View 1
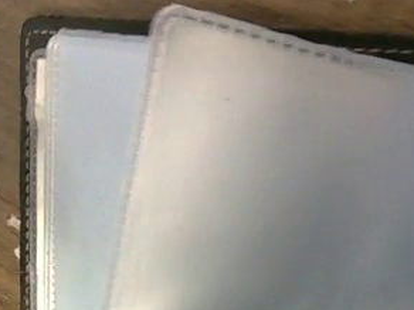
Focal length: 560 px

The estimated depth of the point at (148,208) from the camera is 111 millimetres.
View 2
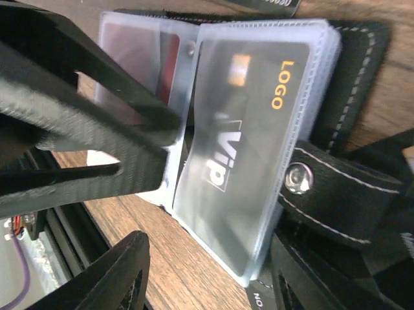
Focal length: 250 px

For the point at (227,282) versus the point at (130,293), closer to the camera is the point at (130,293).
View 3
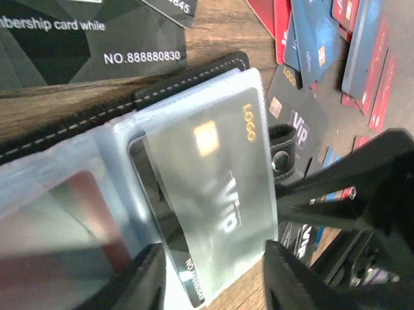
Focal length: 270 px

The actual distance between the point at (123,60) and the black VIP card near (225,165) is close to 50 millimetres.
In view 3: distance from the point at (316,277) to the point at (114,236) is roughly 56 millimetres
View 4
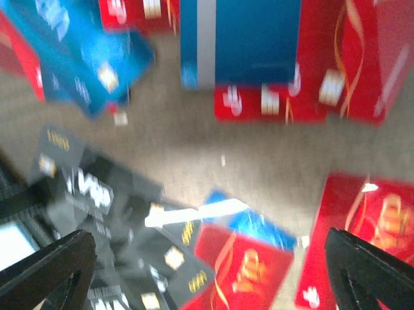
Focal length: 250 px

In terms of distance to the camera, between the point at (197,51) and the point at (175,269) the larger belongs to the point at (175,269).
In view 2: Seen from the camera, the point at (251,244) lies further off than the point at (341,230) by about 21 millimetres.
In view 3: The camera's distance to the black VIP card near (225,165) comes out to 102 millimetres.
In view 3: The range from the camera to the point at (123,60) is 81 millimetres.
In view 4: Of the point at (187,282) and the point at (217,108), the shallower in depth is the point at (217,108).
